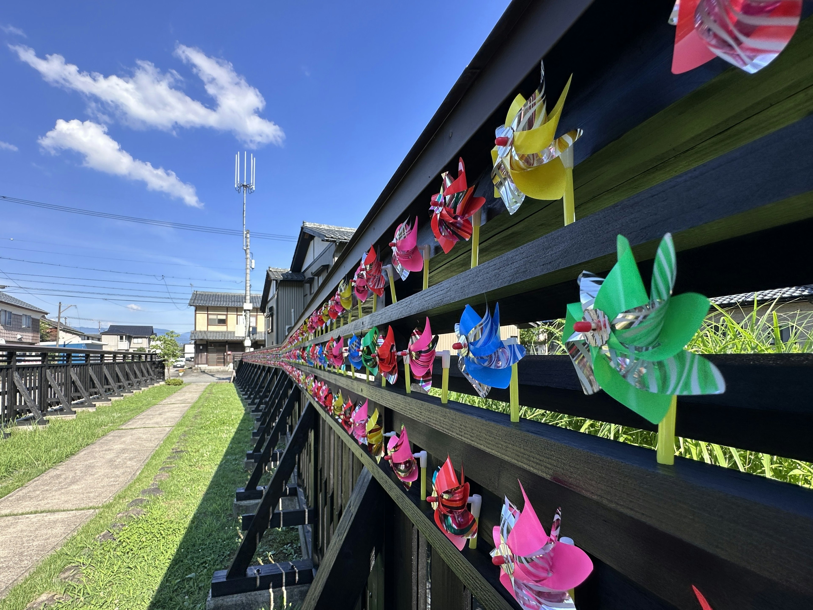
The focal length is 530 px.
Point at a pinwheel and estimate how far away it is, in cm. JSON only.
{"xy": [639, 336], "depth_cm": 43.4}
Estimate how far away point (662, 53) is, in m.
0.534
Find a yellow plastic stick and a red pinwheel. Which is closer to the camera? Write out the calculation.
Yellow plastic stick: at (568, 186), depth ≈ 57.3 cm
Red pinwheel: at (452, 505), depth ≈ 77.6 cm
Comparison: 57.3 < 77.6
Answer: yellow plastic stick
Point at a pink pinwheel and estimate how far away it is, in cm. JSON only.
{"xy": [422, 355], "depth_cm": 95.2}
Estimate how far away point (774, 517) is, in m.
0.380
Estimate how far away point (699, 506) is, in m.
0.420
